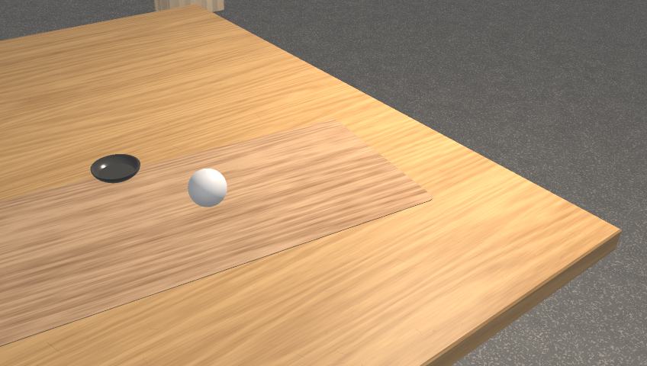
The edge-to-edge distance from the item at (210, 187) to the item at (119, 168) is 7.4 cm.
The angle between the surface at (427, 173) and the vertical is 90°.
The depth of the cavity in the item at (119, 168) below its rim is 0.9 cm.
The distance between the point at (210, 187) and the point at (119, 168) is 14.0 cm.
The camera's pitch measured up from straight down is 57°.
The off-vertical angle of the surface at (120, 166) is 88°.
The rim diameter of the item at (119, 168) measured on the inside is 5.0 cm.
